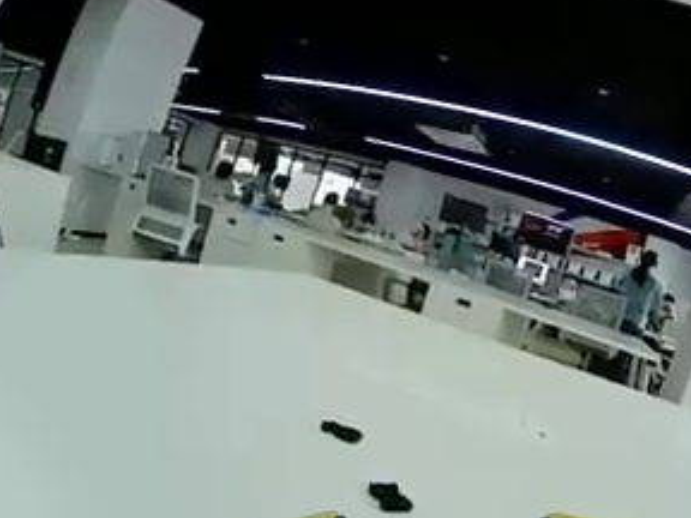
In this picture, how far from the camera is the spot at pixel column 301, row 104? [cm] Number only.
Answer:
533
Say the depth of the spot at pixel column 689, row 380. [cm] Number only.
Answer:
277
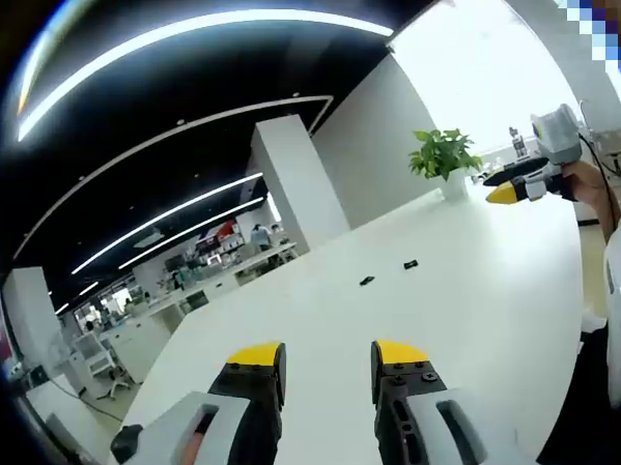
In this picture, how far from the camera is the spot at pixel column 262, row 279? [cm] Number only.
Answer:
101
Say the depth of the spot at pixel column 492, row 207. [cm] Number only.
Answer:
47
